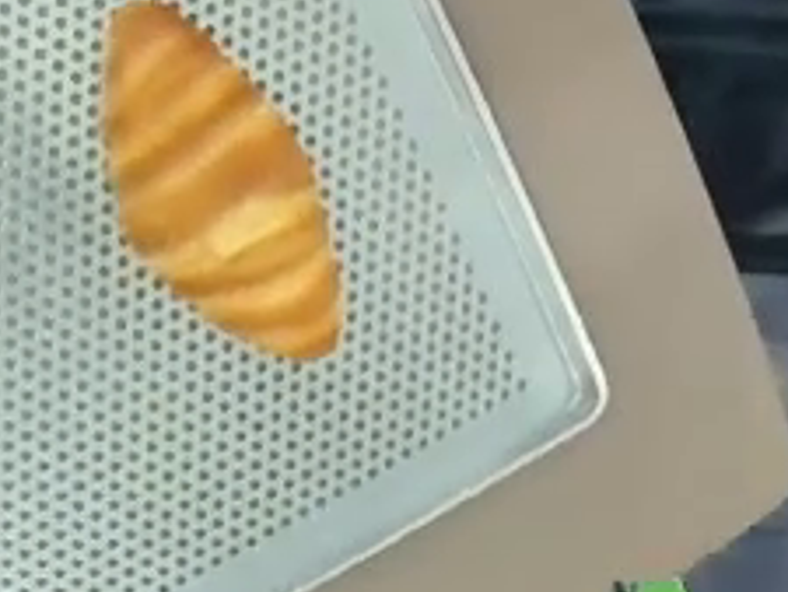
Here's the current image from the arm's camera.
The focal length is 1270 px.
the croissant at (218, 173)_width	2.7 in
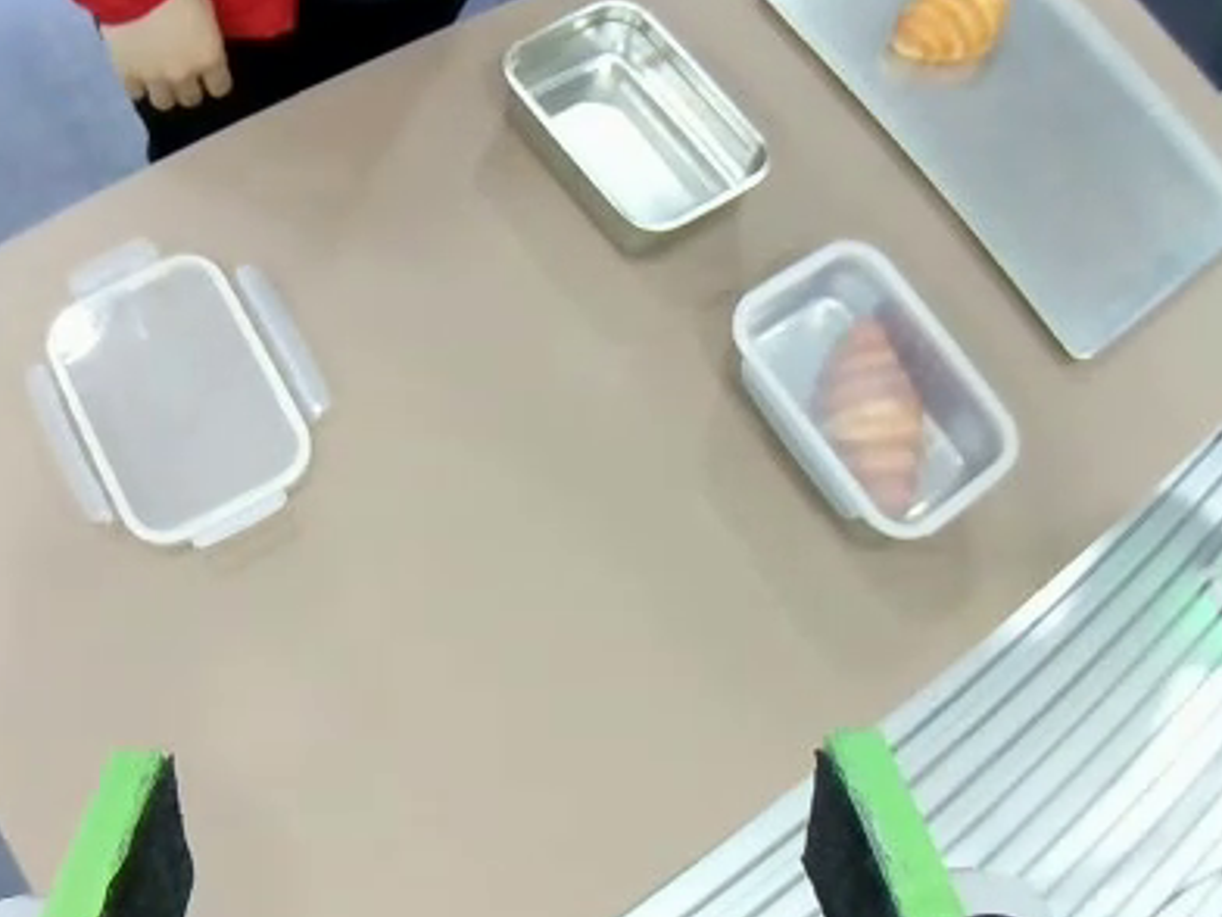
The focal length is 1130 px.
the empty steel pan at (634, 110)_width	7.1 in
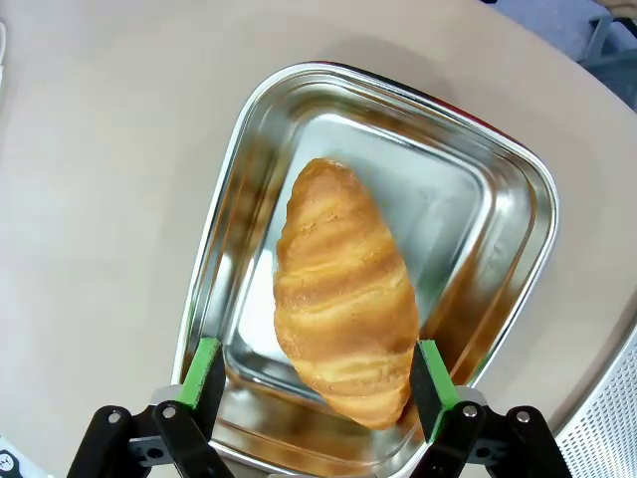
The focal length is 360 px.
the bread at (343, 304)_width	2.5 in
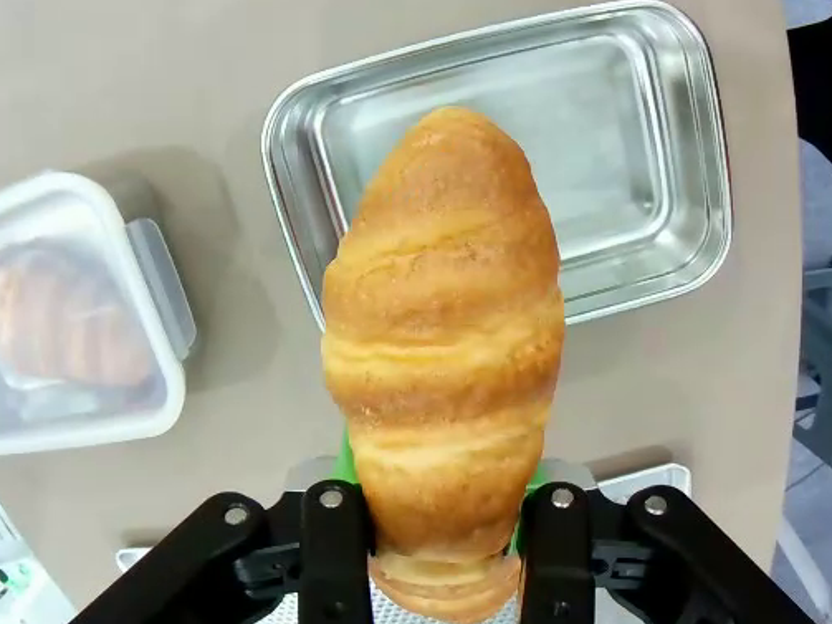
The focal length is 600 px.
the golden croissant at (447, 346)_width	1.7 in
